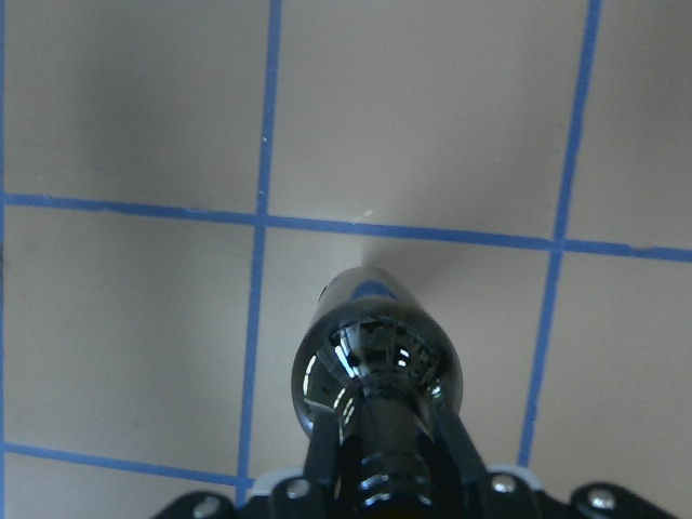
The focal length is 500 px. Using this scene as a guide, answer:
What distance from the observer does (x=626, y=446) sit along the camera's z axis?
41.1 centimetres

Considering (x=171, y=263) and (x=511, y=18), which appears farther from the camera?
(x=171, y=263)

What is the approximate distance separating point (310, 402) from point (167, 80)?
1.092 feet

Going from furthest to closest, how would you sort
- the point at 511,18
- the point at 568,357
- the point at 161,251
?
the point at 161,251, the point at 568,357, the point at 511,18

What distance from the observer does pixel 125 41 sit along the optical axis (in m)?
0.417

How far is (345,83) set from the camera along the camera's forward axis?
40.1 centimetres

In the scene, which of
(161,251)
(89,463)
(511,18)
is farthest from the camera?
(89,463)

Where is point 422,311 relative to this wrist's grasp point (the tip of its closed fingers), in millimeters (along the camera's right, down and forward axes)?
(18, -37, 47)

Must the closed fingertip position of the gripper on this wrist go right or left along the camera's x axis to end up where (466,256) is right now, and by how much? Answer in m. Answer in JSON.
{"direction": "right", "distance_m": 0.082}

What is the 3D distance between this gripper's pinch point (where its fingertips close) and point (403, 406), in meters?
0.015

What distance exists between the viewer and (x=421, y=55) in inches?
15.41

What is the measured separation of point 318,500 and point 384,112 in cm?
33.9

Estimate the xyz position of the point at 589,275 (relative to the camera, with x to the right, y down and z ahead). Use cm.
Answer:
(18.9, 1.5, 39.7)

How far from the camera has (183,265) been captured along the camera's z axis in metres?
0.435

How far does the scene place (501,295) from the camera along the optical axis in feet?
1.336

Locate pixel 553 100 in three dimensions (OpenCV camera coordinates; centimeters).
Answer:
(15.4, -12.0, 38.5)

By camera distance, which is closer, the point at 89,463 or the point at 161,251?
the point at 161,251

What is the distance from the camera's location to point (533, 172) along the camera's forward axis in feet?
1.288

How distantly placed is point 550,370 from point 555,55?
249 millimetres

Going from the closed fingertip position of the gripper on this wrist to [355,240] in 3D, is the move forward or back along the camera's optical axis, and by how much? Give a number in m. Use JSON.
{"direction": "forward", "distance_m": 0.256}

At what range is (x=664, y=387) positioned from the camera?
0.402 m

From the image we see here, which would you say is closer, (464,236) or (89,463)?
(464,236)

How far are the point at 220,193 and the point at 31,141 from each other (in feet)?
0.579

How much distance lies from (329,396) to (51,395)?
1.306 feet

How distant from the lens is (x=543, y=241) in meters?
0.398

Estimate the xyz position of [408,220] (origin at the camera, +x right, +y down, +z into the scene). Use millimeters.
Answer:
(45, -30, 408)

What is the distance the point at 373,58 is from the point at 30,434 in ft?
1.527
